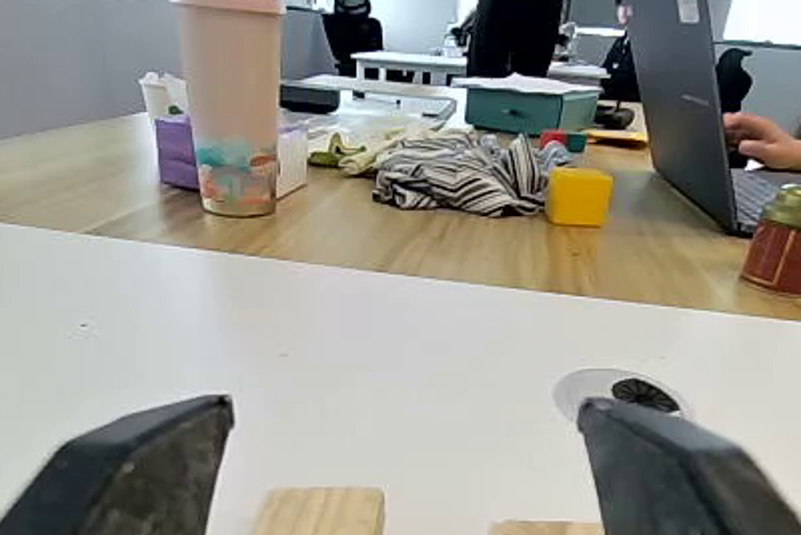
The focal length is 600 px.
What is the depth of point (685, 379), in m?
0.306
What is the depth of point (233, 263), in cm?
39.7
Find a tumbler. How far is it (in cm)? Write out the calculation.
Pixel: (229, 87)
Opposite edges: (188, 93), (279, 78)
Size in the image = sqrt((279 - 188)^2 + (93 - 78)^2) = 92 px
Physical size: about 7.5 cm
Depth = focal length * physical size / size in the image = 600 * 7.5 / 92 = 48.9 cm
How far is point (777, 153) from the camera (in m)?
0.865
